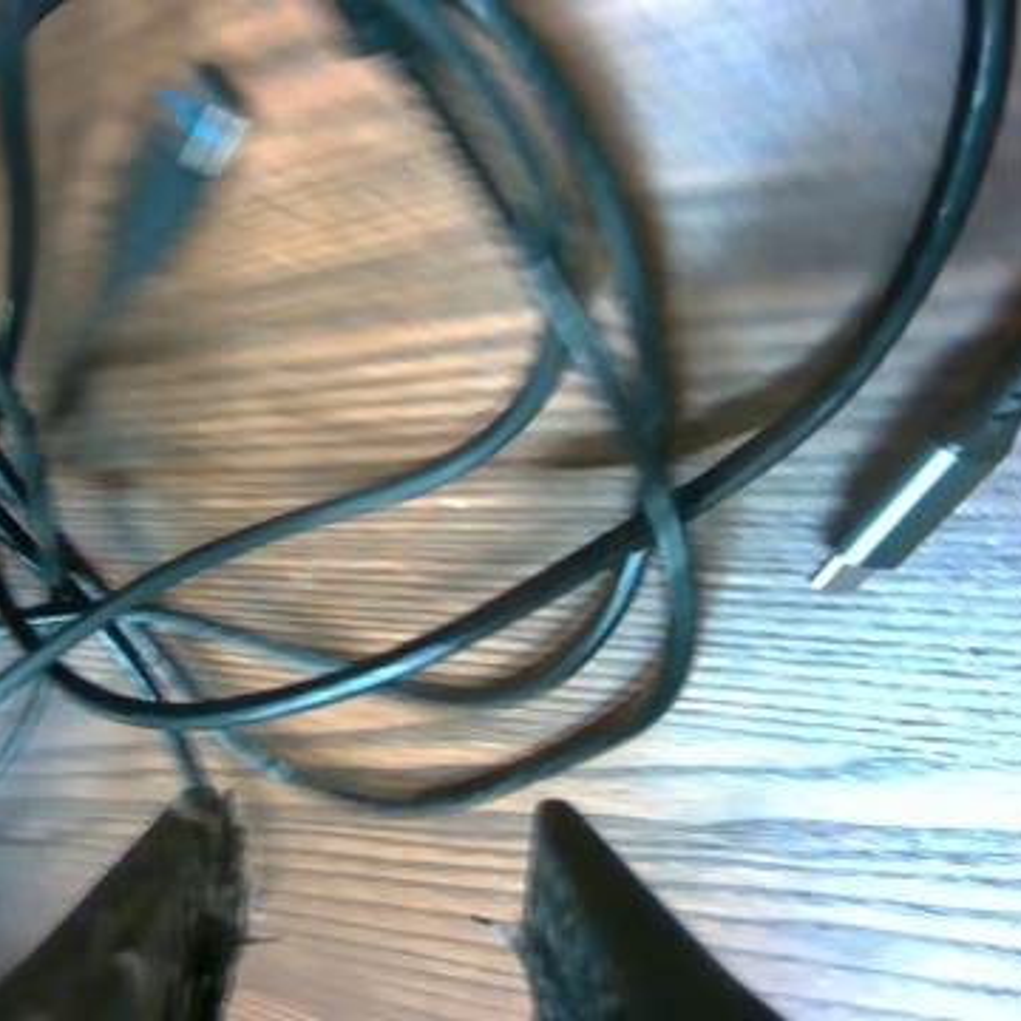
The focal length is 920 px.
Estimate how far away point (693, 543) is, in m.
0.14
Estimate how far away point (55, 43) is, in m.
0.16
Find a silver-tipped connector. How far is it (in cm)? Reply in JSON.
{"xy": [948, 472], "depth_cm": 11.9}
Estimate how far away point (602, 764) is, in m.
0.17
